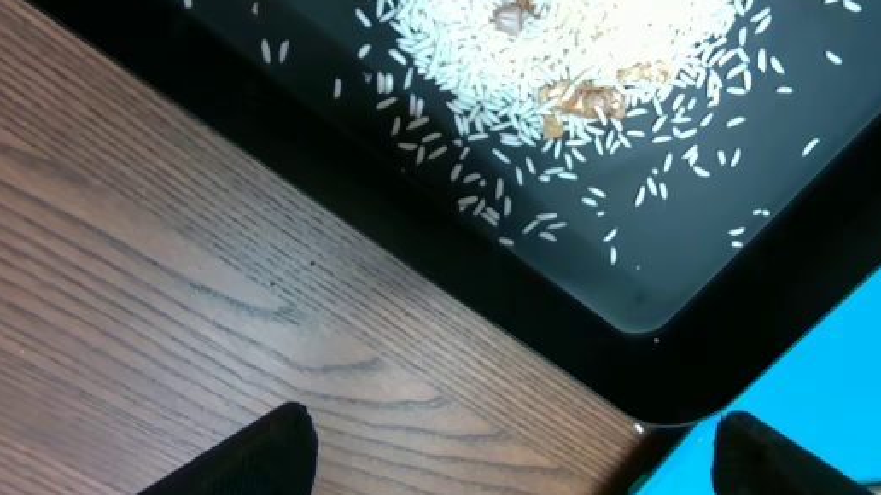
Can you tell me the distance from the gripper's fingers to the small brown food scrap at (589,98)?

Approximately 11.7 centimetres.

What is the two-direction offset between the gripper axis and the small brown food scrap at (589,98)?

Right: 2.4 centimetres; up: 3.4 centimetres.

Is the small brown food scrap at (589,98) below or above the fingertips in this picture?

Above.

